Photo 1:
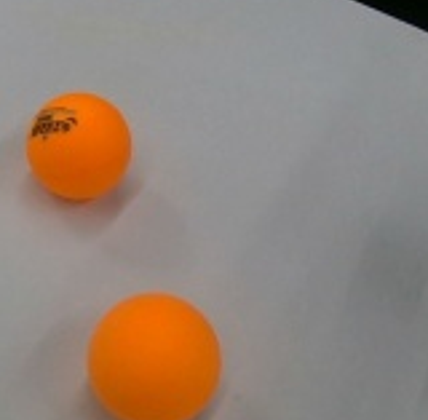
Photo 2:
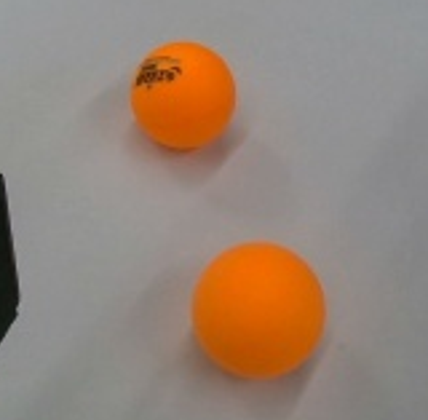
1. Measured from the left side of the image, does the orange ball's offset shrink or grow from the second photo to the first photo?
shrink
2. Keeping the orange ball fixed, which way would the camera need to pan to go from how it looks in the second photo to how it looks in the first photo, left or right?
right
